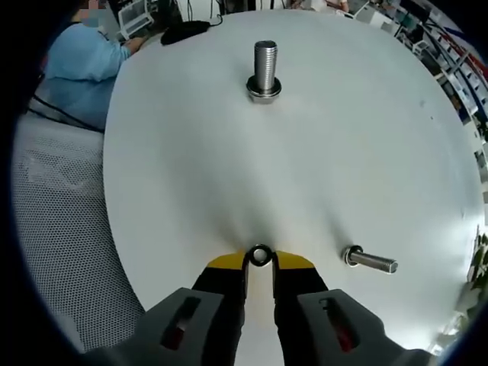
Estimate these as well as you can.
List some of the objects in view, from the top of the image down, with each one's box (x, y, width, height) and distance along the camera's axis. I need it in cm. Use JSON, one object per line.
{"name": "silver metal bolt", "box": [246, 40, 35, 64], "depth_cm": 13.8}
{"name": "silver metal bolt", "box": [344, 246, 54, 28], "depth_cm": 10.6}
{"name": "silver metal bolt", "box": [253, 249, 15, 13], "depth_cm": 12.3}

